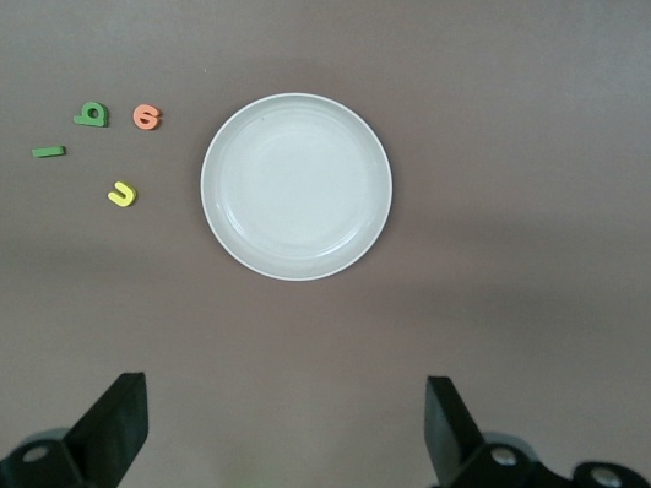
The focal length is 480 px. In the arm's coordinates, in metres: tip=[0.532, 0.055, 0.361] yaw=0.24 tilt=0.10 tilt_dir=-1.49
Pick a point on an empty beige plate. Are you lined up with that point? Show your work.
Empty beige plate: at (296, 185)
Spot straight below the gripper: (313, 196)
Offset right in the image ≈ -0.018 m
Offset up in the image ≈ 0.013 m
Image right, in the arm's axes = (cos(yaw), sin(yaw)) = (cos(0.24), sin(0.24)) = (0.971, 0.238)
Image up, in the arm's axes = (-sin(yaw), cos(yaw)) = (-0.238, 0.971)
Move = offset right × image right + offset up × image up = -0.018 × (0.971, 0.238) + 0.013 × (-0.238, 0.971) = (-0.021, 0.008) m
Goal = tip + move = (0.532, 0.055) + (-0.021, 0.008) = (0.511, 0.063) m
Distance to move = √((-0.021)² + 0.008²) = 0.022 m
Lined up (within 0.02 m)? 0.022 ≥ 0.02, so no
